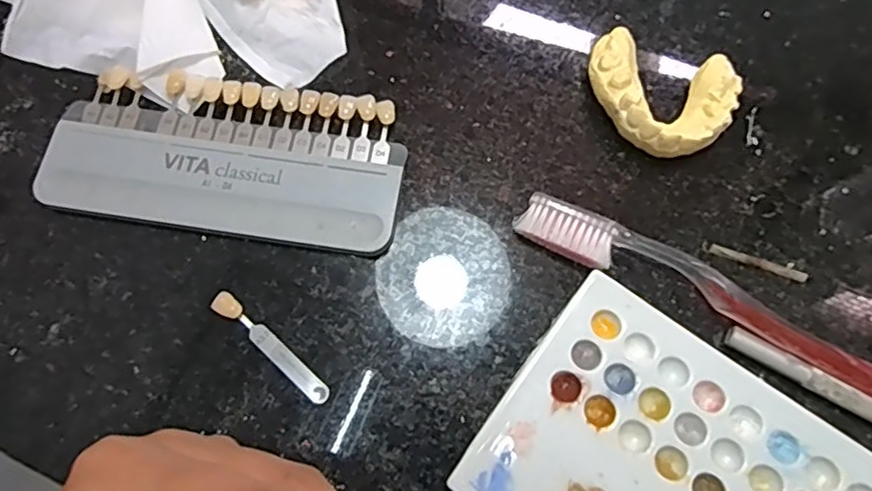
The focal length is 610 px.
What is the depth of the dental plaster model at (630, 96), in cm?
25.6
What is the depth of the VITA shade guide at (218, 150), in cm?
25.7
